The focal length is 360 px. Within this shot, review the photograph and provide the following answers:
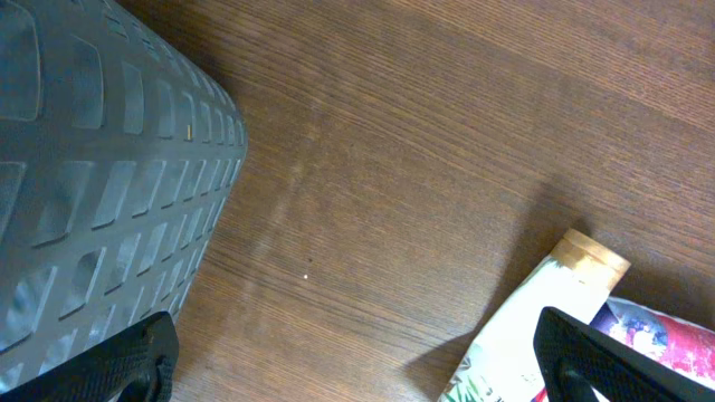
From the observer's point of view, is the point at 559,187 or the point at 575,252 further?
the point at 559,187

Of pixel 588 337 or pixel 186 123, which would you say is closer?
pixel 588 337

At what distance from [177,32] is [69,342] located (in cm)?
26.2

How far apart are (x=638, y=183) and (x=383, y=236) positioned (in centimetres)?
21.5

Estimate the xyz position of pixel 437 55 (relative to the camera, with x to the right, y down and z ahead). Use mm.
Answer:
(64, -120, 296)

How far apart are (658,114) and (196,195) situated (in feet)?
1.16

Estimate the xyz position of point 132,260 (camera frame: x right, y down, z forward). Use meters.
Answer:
(-0.101, 0.026, 0.161)

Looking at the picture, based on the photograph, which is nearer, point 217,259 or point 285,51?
point 285,51

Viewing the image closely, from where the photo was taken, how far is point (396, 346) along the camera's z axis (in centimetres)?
32.4

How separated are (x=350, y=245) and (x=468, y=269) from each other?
0.342 feet

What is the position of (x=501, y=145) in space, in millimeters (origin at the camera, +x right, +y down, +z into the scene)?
(118, -46, 300)

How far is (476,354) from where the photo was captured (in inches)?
12.07

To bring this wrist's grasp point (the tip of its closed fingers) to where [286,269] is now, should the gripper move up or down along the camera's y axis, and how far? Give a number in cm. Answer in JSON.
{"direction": "down", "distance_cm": 2.7}

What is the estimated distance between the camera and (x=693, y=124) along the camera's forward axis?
28.9 cm

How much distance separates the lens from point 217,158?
217mm

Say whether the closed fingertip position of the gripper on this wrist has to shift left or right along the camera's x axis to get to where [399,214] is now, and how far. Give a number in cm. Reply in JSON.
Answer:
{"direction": "right", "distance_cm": 3.6}

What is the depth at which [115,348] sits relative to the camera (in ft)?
0.24

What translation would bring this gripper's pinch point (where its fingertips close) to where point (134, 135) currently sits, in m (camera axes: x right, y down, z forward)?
(-0.079, -0.057, 0.034)

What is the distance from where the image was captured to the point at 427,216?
310 millimetres

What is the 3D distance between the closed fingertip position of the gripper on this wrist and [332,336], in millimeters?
249

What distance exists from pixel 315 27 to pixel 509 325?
0.959 ft

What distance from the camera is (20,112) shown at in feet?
0.29

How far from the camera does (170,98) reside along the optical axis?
0.15 m

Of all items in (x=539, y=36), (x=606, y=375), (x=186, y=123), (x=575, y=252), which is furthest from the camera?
(x=539, y=36)

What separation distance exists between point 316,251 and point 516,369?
0.19 metres

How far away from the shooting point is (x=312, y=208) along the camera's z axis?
1.034 ft

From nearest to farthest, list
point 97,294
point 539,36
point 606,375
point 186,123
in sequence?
point 606,375
point 97,294
point 186,123
point 539,36
